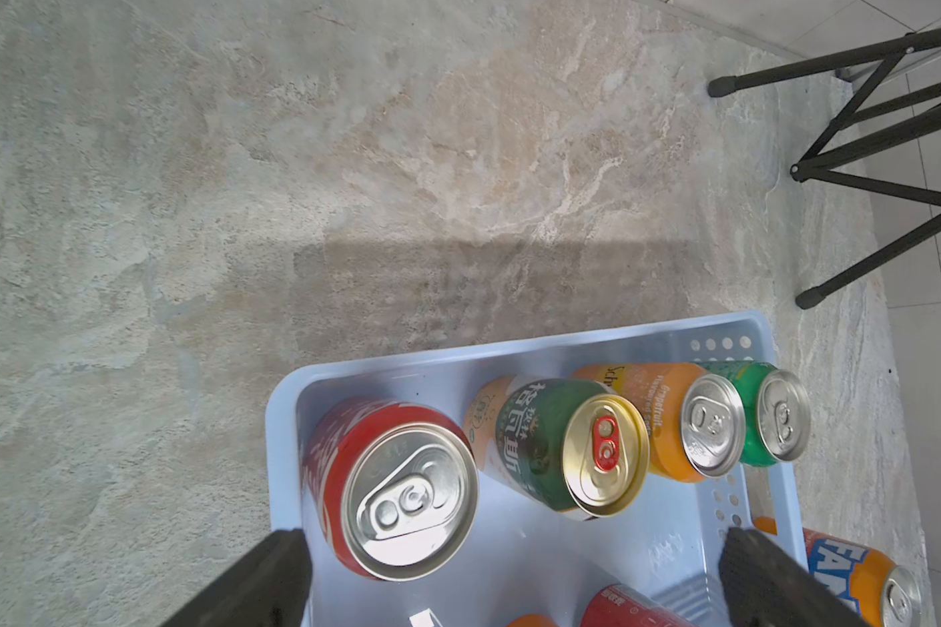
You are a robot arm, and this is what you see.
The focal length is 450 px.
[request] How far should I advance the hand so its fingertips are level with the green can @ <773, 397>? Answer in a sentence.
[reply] The approach-axis offset between the TCP and the green can @ <773, 397> is 15.8 cm.
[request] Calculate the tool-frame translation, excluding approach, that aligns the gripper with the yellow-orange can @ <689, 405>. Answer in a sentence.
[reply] The sideways and vertical offset from the gripper's axis to the yellow-orange can @ <689, 405> is 9.4 cm right and 7.5 cm down.
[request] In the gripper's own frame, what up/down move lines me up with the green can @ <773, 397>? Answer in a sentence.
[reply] The TCP, moving up or down in gripper coordinates to center on the green can @ <773, 397>, needs to go 9.3 cm down.
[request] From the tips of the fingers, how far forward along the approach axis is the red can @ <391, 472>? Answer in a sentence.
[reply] The forward offset of the red can @ <391, 472> from the gripper's fingertips along the gripper's axis is 5.9 cm.
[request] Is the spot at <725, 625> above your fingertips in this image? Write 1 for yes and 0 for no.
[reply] 0.
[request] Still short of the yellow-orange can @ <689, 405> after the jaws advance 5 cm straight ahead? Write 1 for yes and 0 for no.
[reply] 1
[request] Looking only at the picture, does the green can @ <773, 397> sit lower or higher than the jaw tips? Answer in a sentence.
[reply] The green can @ <773, 397> is higher in the picture.
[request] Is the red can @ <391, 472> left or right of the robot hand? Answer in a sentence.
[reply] To reach the red can @ <391, 472>, the hand has to go left.
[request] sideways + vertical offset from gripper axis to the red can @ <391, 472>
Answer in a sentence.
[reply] To line the gripper up with the red can @ <391, 472> in its own frame, it should move 4.7 cm left and 4.5 cm down.
